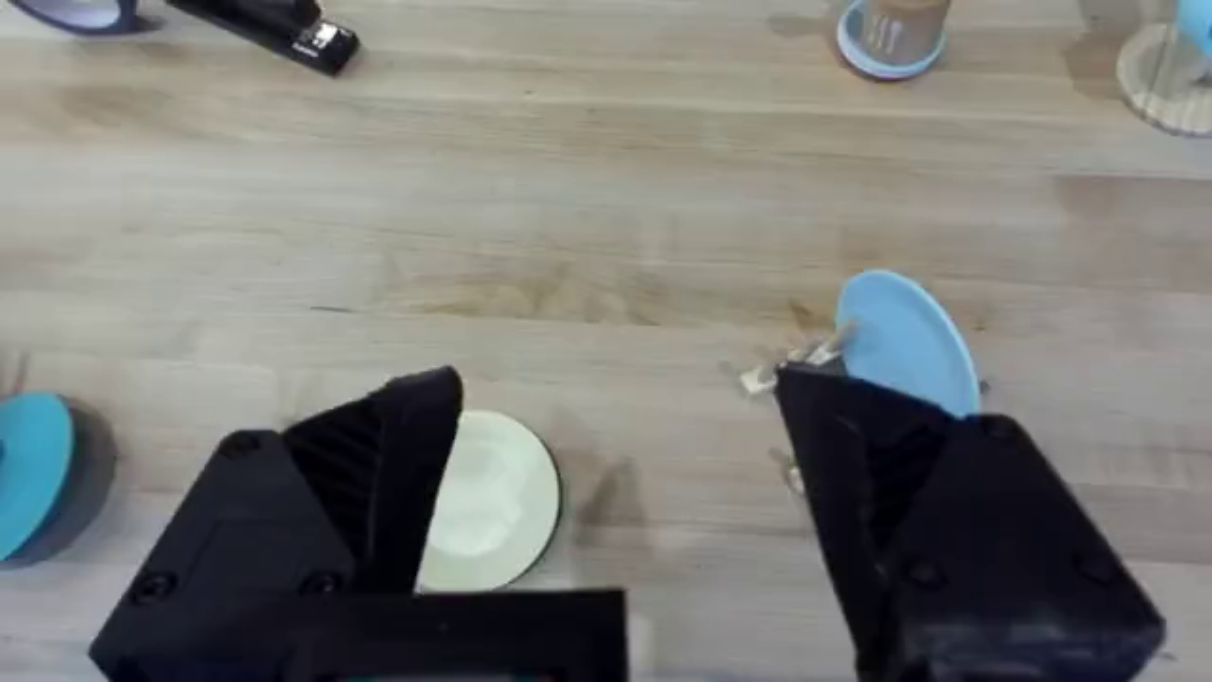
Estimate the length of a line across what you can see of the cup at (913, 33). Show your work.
Real size ≈ 5.6 cm
Edge pixels: (862, 33), (942, 33)
Apparent size = 942 − 862 = 80 px
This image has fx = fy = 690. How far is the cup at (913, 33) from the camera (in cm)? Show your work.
Depth = focal length × real size ÷ apparent size = 690 × 5.6 ÷ 80 = 48.3 cm
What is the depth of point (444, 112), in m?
0.551
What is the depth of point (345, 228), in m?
0.518
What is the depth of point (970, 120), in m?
0.534
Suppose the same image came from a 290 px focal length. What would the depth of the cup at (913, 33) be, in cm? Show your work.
Depth = focal length × real size ÷ apparent size = 290 × 5.6 ÷ 80 = 20.3 cm
